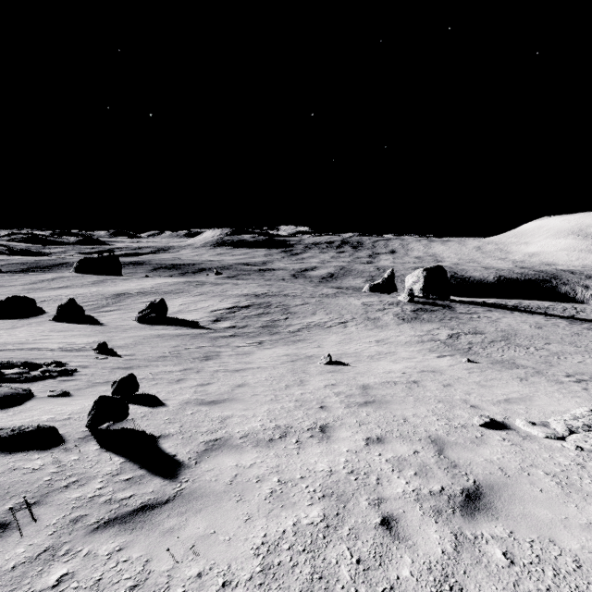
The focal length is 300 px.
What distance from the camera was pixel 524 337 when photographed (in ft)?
71.3

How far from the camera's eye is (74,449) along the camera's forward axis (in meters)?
4.70

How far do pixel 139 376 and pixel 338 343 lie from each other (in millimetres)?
12706

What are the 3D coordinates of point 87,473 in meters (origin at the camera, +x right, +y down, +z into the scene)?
(-2.90, 2.46, 4.11)

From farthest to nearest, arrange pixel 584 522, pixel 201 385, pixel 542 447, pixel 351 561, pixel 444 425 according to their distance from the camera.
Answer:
1. pixel 201 385
2. pixel 444 425
3. pixel 542 447
4. pixel 584 522
5. pixel 351 561

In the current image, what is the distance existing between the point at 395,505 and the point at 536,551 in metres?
1.39

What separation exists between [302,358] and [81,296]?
4531 cm

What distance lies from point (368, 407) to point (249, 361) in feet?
25.6

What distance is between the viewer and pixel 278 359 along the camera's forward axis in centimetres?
1502

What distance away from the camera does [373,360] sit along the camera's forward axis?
15.2 m

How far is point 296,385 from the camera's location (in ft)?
32.1

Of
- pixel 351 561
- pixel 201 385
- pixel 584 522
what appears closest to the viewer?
pixel 351 561

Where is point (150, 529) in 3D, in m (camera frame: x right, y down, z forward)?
(-1.56, 2.51, 3.18)

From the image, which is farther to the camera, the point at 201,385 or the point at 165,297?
the point at 165,297

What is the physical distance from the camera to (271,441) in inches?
216

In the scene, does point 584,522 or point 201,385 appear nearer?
point 584,522

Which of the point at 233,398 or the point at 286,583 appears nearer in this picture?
the point at 286,583

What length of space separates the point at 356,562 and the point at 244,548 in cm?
109

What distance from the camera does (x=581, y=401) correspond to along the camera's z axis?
8.30m

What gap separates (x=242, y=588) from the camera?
251cm

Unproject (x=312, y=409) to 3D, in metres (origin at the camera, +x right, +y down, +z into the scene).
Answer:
(0.41, 2.84, 7.43)

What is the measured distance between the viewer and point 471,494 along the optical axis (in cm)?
397

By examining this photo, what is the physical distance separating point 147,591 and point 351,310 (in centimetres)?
3225
